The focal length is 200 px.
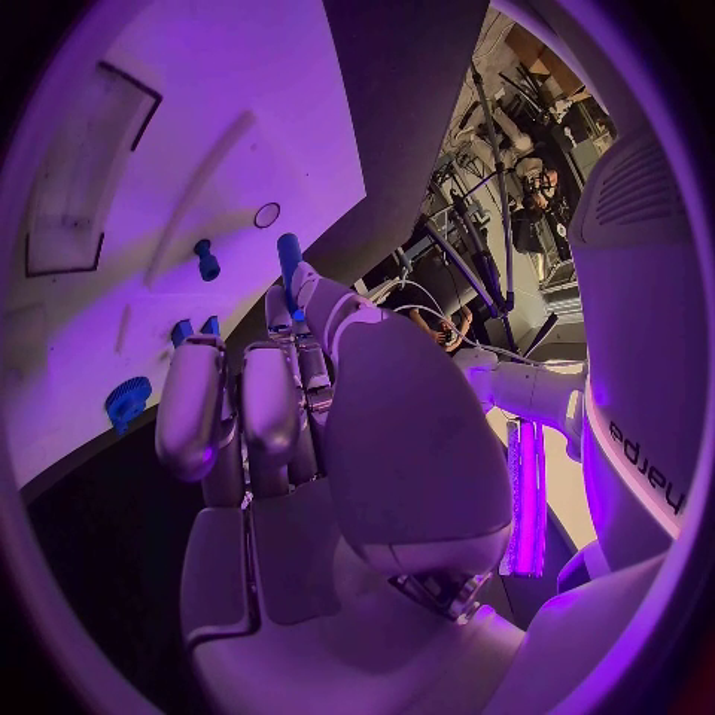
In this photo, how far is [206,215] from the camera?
88 millimetres

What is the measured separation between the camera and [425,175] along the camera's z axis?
24.9 cm

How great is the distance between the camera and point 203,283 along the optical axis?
135 millimetres

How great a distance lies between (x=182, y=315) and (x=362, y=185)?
0.21 m

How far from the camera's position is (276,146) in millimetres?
89

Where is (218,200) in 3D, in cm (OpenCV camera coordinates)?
(-7.8, -7.3, 8.7)

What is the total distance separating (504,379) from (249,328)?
50.6cm

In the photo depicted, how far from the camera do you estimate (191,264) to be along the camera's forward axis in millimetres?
108

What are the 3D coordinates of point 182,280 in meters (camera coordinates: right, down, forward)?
(-0.126, -0.045, 0.113)

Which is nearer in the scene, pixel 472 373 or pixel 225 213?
pixel 225 213

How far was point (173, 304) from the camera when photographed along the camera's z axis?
0.12m

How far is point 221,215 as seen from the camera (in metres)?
0.10

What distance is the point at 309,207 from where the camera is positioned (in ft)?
0.53

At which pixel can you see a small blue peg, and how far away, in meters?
[206,261], 0.101 meters

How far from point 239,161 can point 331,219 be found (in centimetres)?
14.4

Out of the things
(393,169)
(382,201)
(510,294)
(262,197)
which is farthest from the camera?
(510,294)

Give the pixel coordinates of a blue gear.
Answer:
[127, 399]

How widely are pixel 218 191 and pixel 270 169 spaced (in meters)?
0.04

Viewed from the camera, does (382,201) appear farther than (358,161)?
Yes
